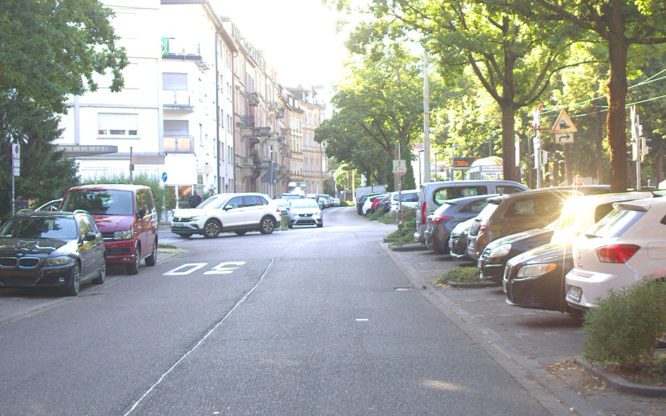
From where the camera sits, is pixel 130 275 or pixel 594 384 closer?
pixel 594 384

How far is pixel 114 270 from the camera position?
24788 mm

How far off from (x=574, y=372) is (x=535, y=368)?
0.52 meters

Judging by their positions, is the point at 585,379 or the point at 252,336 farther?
the point at 252,336

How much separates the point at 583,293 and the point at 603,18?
10549 millimetres

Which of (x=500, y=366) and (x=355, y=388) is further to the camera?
(x=500, y=366)

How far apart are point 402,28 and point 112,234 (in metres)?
13.7

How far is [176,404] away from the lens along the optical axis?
9036 mm

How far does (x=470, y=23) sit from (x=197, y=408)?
27192 millimetres

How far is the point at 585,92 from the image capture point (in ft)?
226

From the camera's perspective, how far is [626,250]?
11.5 meters

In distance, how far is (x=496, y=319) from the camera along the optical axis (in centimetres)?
1574

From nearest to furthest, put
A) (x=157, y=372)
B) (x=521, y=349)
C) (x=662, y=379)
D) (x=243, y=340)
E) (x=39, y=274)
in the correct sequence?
1. (x=662, y=379)
2. (x=157, y=372)
3. (x=521, y=349)
4. (x=243, y=340)
5. (x=39, y=274)

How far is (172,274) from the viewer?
86.7 feet

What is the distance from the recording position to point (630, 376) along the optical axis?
31.7ft

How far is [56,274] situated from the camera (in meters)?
21.2

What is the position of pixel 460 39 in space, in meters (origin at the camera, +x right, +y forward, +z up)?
(3.27, 32.44, 4.32)

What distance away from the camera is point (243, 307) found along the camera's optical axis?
18.1 metres

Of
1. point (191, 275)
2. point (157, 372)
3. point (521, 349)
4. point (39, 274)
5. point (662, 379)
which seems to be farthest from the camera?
point (191, 275)

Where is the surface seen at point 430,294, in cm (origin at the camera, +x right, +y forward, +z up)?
(159, 2063, -141)

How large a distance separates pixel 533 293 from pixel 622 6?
9762mm

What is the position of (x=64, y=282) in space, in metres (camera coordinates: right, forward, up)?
(-4.54, 21.39, -1.26)

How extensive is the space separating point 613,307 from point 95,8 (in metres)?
25.9
